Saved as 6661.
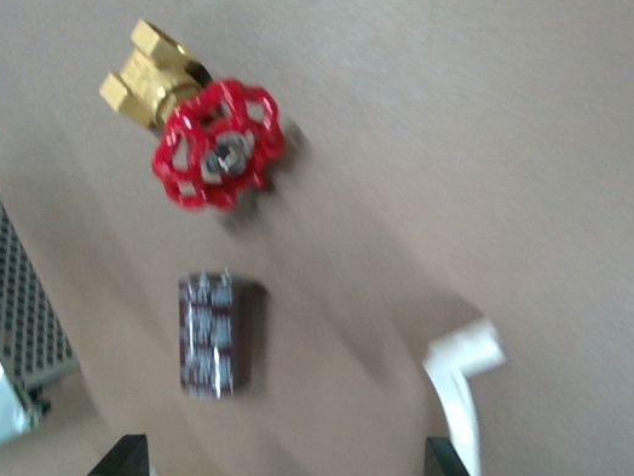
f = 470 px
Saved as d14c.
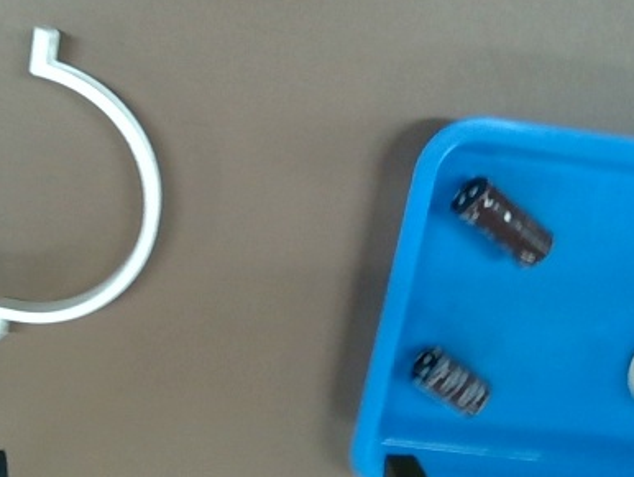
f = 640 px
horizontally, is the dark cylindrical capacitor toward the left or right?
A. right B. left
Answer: A
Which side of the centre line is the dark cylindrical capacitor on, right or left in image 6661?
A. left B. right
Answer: A
